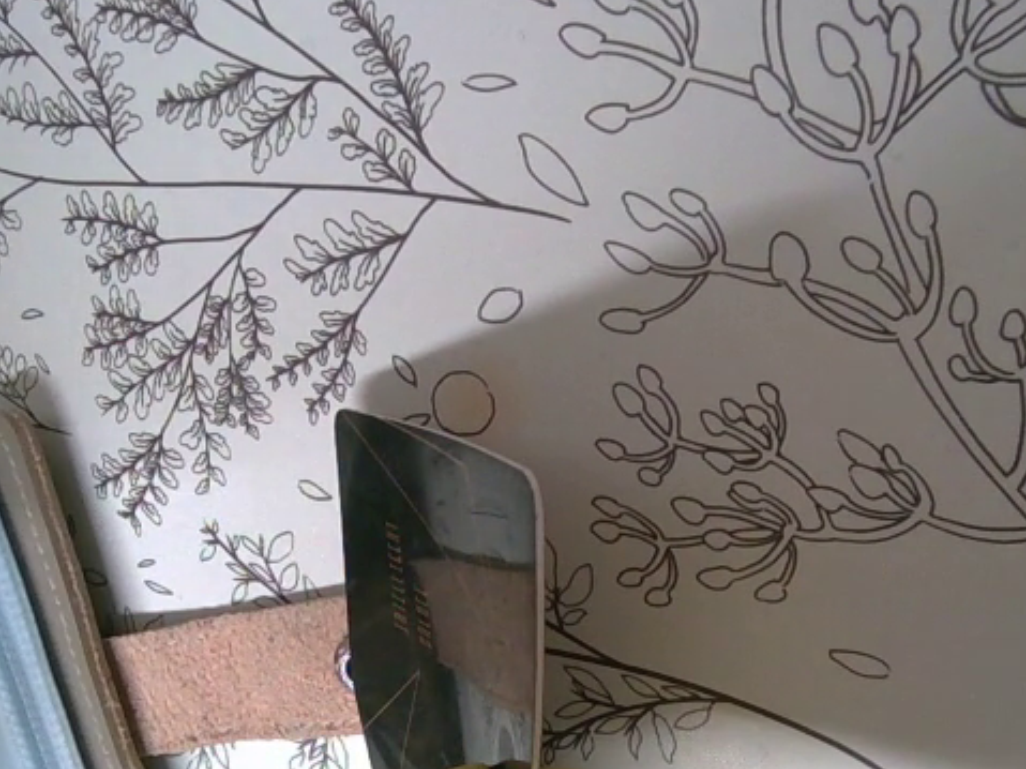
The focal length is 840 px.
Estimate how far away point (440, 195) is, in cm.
10.6
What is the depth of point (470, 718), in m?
0.097
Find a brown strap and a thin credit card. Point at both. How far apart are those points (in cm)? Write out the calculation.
Brown strap: at (236, 675), depth ~ 13.5 cm
Thin credit card: at (442, 515), depth ~ 9.7 cm
Gap across the image ~ 4.6 cm
Depth gap = 13.5 - 9.7 = 3.8 cm
Straight-line distance = sqrt(gap across the image**2 + depth gap**2) = sqrt(4.6**2 + 3.8**2) = 6.0 cm
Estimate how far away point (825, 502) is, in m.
0.097
